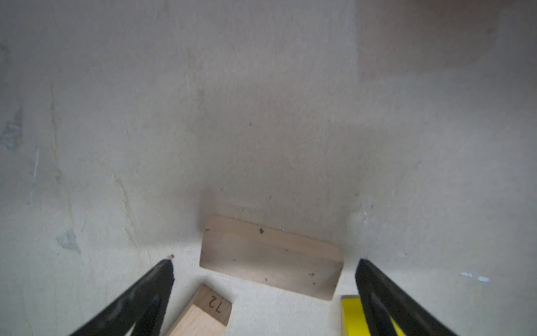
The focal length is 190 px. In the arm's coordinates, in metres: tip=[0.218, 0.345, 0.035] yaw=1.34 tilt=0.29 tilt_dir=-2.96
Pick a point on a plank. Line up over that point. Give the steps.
Plank: pixel (270, 257)
Where the gripper would land: (265, 263)
Error right in the image: about 0.003 m
Error up in the image: about 0.004 m
Image right, in the arm's axes = (cos(yaw), sin(yaw)) = (cos(1.34), sin(1.34)) = (0.229, 0.973)
Image up, in the arm's axes = (-sin(yaw), cos(yaw)) = (-0.973, 0.229)
Move = error right * image right + error up * image up = 0.003 * (0.229, 0.973) + 0.004 * (-0.973, 0.229) = (-0.003, 0.004) m
Target = tip + move = (0.218, 0.345) + (-0.003, 0.004) = (0.215, 0.349) m
Length of the move = sqrt((-0.003)^2 + 0.004^2) = 0.005 m
Lined up already (within 0.02 m)? 0.005 < 0.02, so yes
